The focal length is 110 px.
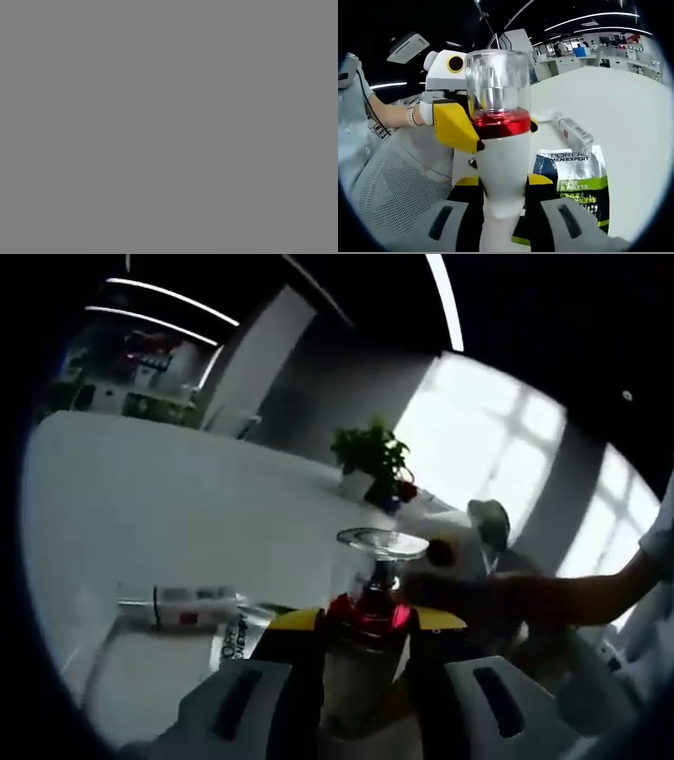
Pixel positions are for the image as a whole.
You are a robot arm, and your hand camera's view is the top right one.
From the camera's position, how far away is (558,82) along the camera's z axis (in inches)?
20.25

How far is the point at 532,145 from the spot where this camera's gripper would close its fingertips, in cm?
9.8

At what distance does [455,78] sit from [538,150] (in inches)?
7.30

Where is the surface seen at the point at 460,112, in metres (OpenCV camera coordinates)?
(-0.027, -0.008, 0.064)

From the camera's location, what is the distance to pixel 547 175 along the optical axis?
0.143 meters

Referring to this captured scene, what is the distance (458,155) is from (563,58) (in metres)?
2.847

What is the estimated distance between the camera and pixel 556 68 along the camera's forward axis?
294.4cm

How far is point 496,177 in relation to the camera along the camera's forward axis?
72mm

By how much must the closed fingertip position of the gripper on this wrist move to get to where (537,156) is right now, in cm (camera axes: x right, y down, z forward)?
(4.5, -0.2, 5.4)

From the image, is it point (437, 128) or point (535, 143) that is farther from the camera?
point (535, 143)

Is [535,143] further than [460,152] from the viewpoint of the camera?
No

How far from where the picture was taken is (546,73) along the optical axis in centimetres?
309.7

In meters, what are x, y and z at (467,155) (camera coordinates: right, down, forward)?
(-0.094, 0.075, 0.267)

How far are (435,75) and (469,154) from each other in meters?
0.206

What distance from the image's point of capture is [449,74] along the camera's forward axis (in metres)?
0.131

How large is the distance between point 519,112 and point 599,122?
0.228 meters

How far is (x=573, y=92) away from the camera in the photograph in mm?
346

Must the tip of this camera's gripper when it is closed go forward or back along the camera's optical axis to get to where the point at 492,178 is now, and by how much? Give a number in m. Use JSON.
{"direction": "back", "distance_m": 0.055}

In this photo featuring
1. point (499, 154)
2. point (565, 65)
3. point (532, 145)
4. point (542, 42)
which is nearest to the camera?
point (499, 154)

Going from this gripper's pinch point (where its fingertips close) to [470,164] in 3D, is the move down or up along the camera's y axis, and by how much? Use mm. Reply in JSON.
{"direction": "down", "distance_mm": 29}

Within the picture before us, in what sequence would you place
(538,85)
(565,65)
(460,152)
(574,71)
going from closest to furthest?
1. (460,152)
2. (538,85)
3. (574,71)
4. (565,65)

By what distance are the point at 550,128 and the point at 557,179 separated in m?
0.130

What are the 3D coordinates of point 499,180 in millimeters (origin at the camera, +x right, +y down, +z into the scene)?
(-3, 39, 73)

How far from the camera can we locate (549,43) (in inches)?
146.78

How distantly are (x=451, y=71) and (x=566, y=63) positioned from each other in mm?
2801

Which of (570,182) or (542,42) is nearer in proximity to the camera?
(570,182)

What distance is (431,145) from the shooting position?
288 millimetres
